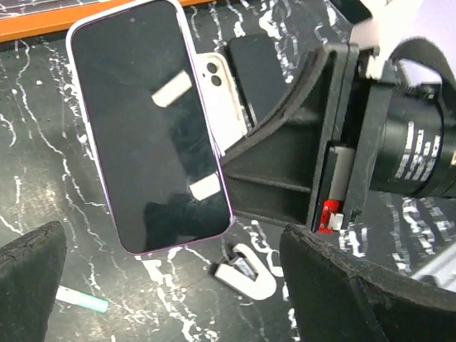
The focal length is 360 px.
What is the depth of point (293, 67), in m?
0.504
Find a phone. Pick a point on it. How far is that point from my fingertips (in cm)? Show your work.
Where the fingertips would meet: pixel (171, 231), depth ≈ 14.9 cm
Phone: pixel (131, 53), depth ≈ 21.0 cm
Ahead = object depth - fingertip depth = 21.0 - 14.9 = 6.1 cm
Right of the fingertips ≈ -2.5 cm
Down from the fingertips ≈ -9.7 cm
Total distance = √(ahead² + right² + down²) = √(6.1² + (-2.5)² + (-9.7)²) = 11.7 cm
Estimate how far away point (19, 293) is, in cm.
10.7
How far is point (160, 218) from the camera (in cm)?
21.5
